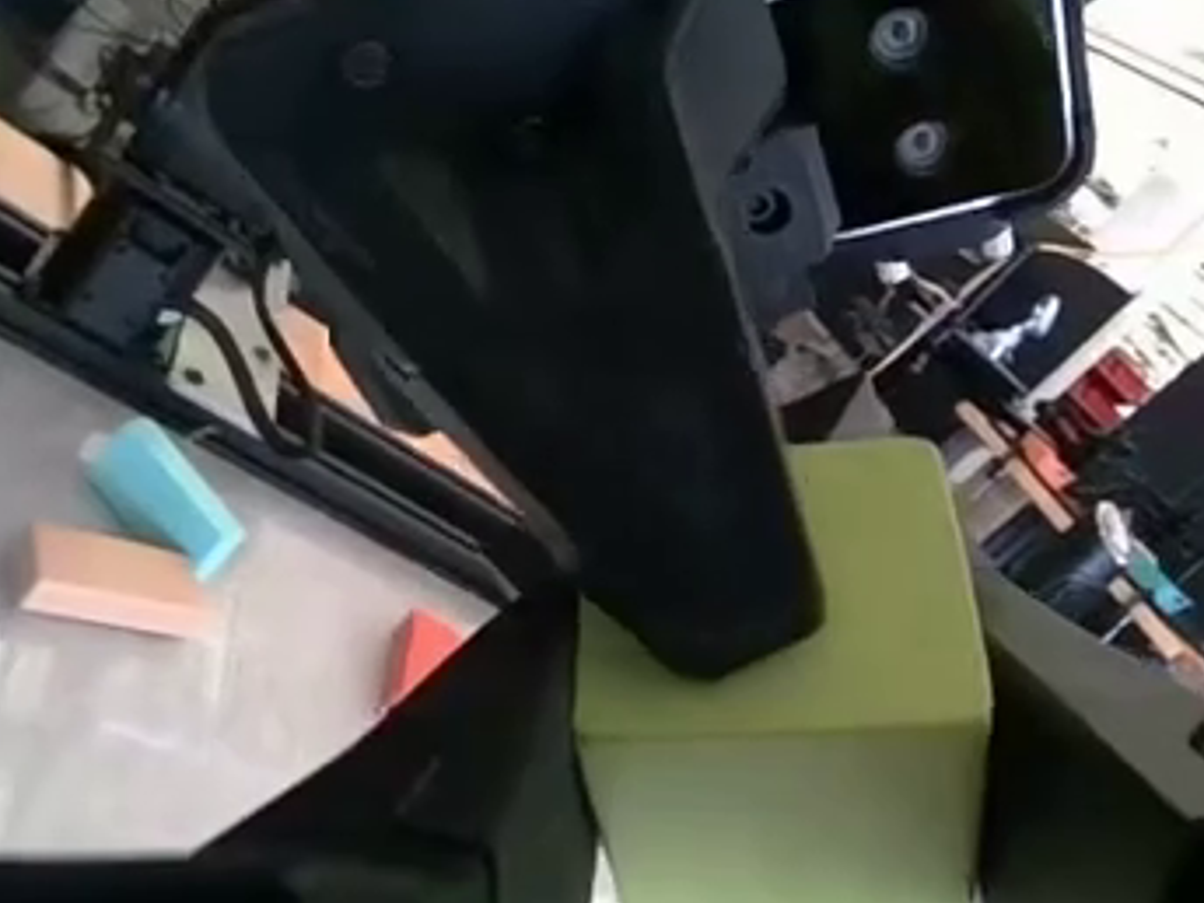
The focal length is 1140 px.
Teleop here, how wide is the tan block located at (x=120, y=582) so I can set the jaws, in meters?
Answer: That'd be about 0.030 m.
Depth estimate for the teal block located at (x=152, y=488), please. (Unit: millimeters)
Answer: About 427 mm from the camera.
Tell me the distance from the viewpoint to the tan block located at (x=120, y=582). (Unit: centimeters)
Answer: Somewhere near 38.9 cm.
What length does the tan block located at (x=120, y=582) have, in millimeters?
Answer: Around 61 mm, longest side.
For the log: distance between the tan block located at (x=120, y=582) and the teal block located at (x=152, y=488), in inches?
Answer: Somewhere around 1.9 in.
